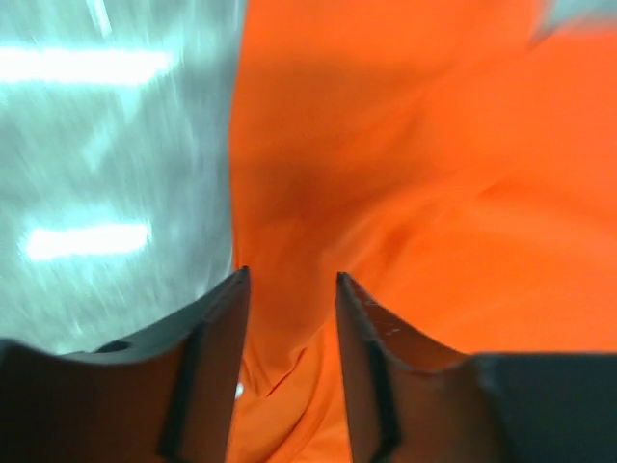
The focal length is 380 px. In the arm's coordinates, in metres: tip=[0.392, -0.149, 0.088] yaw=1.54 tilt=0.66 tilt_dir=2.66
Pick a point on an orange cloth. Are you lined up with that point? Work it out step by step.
Orange cloth: pixel (425, 145)
Going straight down, the gripper lands at: (258, 230)
Error right in the image ≈ 0.099 m
Error up in the image ≈ 0.046 m
Image right, in the arm's axes = (cos(yaw), sin(yaw)) = (cos(1.54), sin(1.54)) = (0.031, 1.000)
Image up, in the arm's axes = (-sin(yaw), cos(yaw)) = (-1.000, 0.031)
Move = error right × image right + error up × image up = 0.099 × (0.031, 1.000) + 0.046 × (-1.000, 0.031) = (-0.043, 0.100) m
Target = tip + move = (0.392, -0.149) + (-0.043, 0.100) = (0.349, -0.049) m
Length of the move = √((-0.043)² + 0.100²) = 0.109 m
Lined up (within 0.02 m)? 0.109 ≥ 0.02, so no
